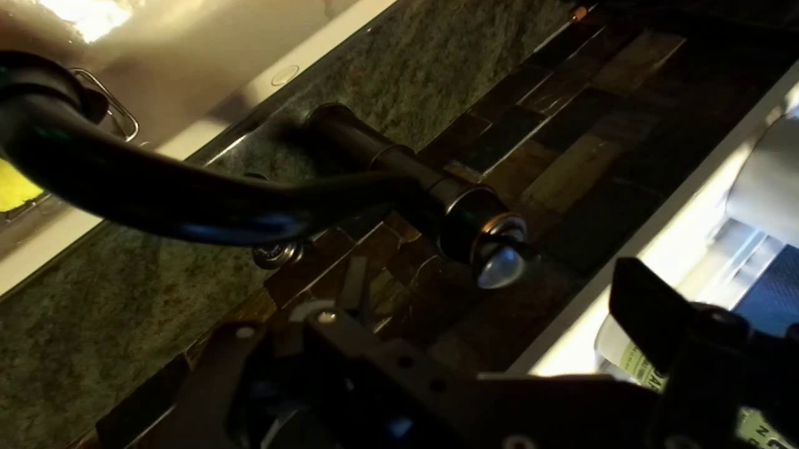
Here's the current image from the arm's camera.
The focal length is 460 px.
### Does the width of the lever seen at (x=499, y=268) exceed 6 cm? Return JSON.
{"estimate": false}

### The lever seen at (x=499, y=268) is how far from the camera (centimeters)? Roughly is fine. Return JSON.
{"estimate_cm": 28}

